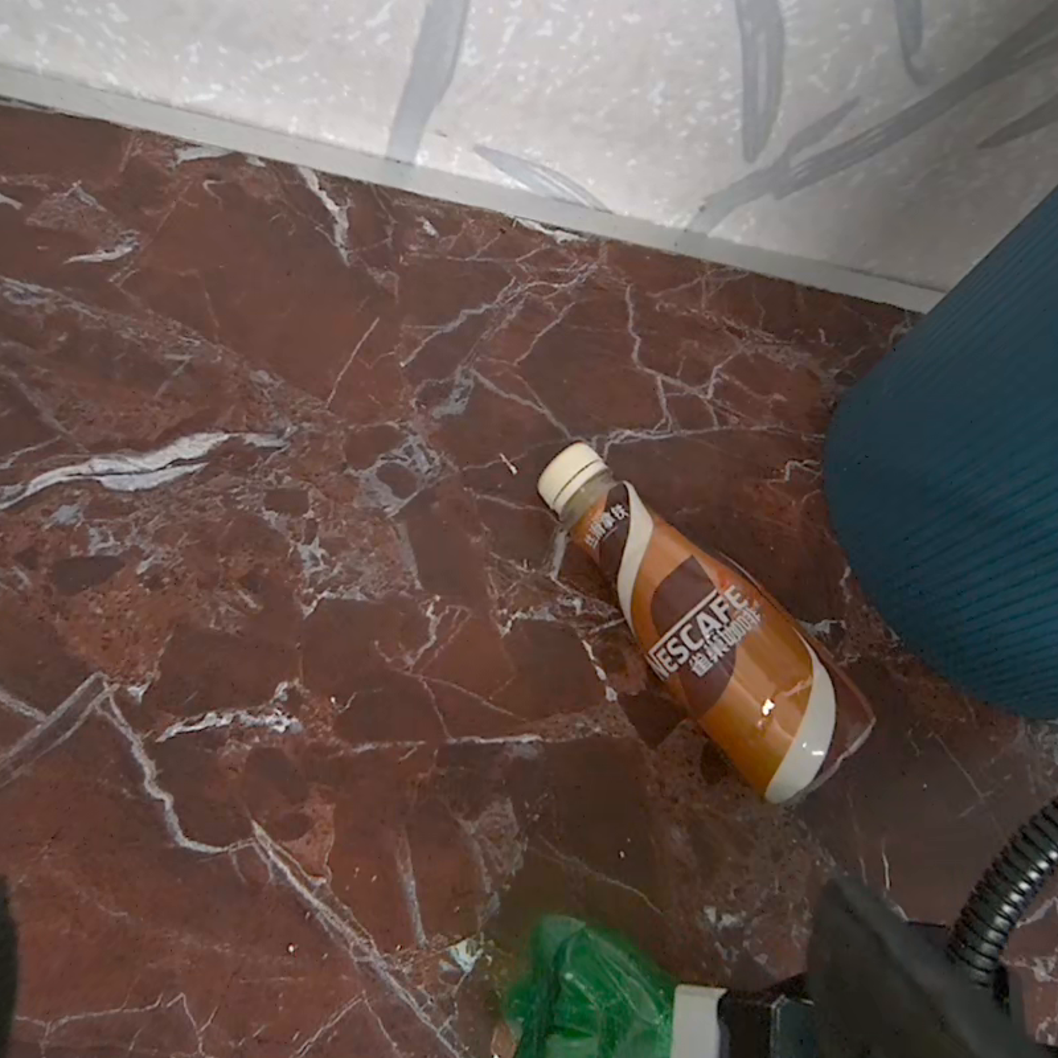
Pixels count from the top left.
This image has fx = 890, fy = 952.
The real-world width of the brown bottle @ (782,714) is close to 5 centimeters.
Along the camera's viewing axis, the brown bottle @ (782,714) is 35 centimeters out.
